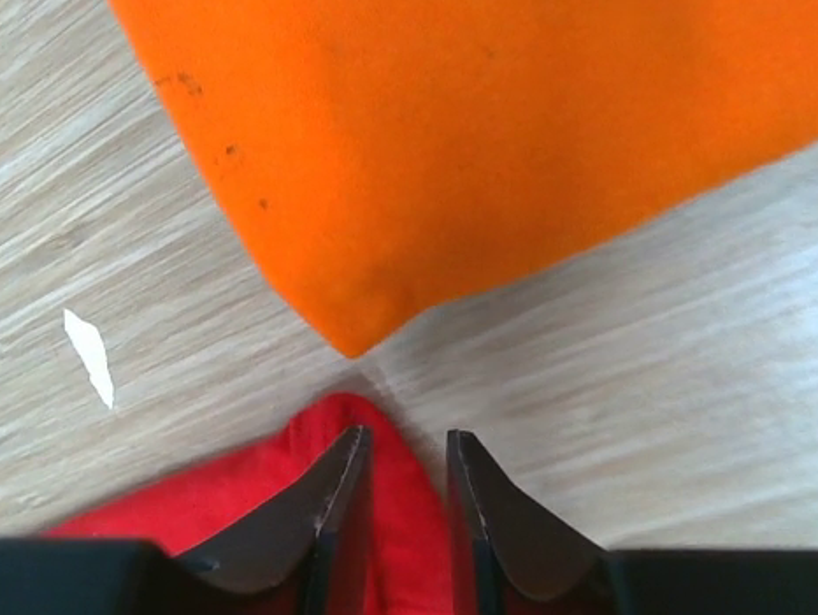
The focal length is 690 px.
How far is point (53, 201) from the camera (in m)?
0.18
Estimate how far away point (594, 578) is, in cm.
4.1
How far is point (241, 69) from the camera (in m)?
0.12
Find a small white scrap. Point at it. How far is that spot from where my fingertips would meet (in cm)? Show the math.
Where the fingertips would meet: at (405, 444), depth ≈ 14.9 cm
Small white scrap: at (86, 340), depth ≈ 19.1 cm
Forward = object depth - fingertip depth = 19.1 - 14.9 = 4.2 cm
Right of the fingertips ≈ -9.0 cm
Down from the fingertips ≈ -2.4 cm
Straight-line distance = √(forward² + right² + down²) = √(4.2² + (-9.0)² + (-2.4)²) = 10.2 cm
